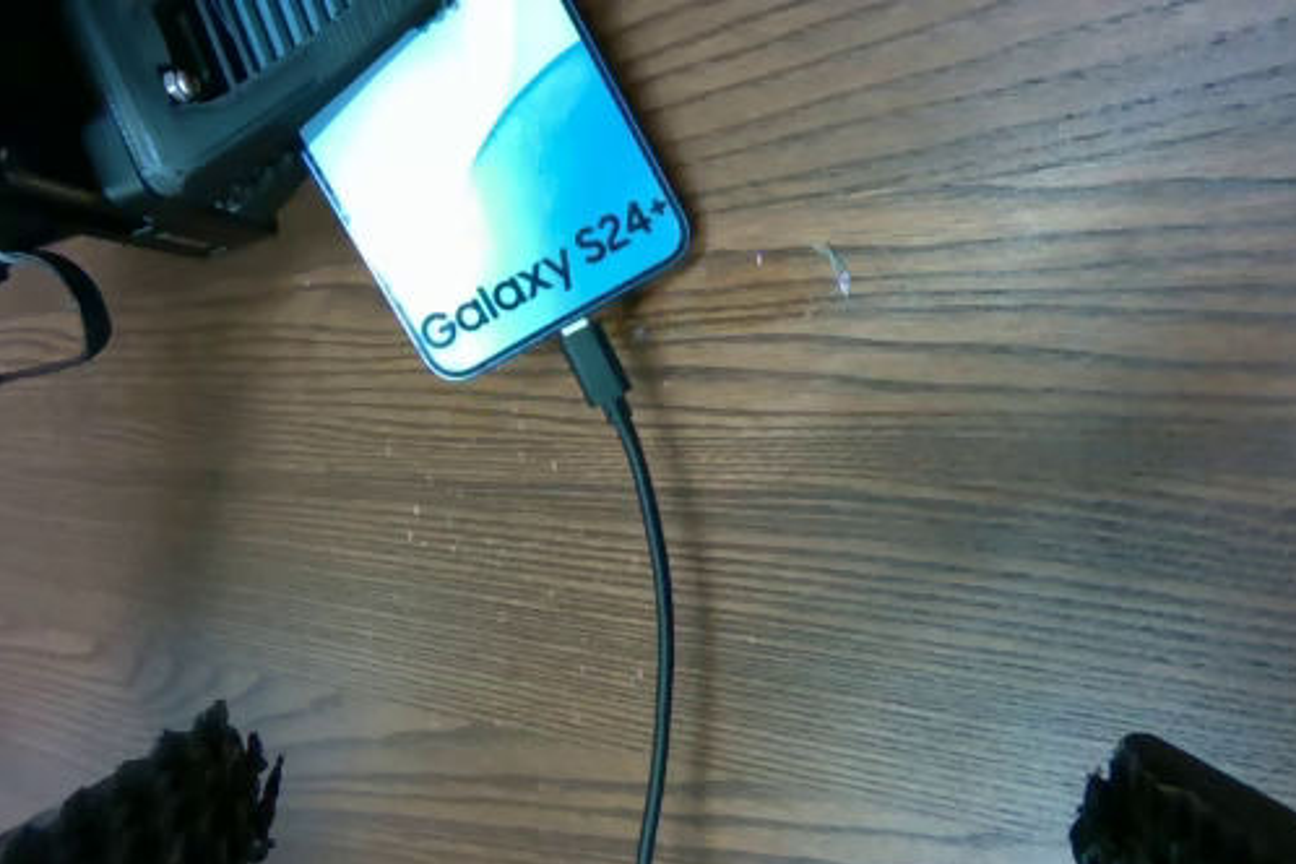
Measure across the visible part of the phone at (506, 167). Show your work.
Real size ≈ 7.6 cm
Edge pixels: (361, 251), (623, 100)
Size in the image = √((623 - 361)² + (251 - 100)²) = 302 px
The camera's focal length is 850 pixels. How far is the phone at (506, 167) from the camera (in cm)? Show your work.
Distance from the camera = focal length × real size / size in the image = 850 × 7.6 / 302 = 21.4 cm
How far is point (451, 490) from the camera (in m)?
0.286
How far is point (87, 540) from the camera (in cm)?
40.8
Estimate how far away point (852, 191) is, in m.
0.203
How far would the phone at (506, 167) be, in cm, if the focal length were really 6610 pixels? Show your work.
Distance from the camera = focal length × real size / size in the image = 6610 × 7.6 / 302 = 166.3 cm
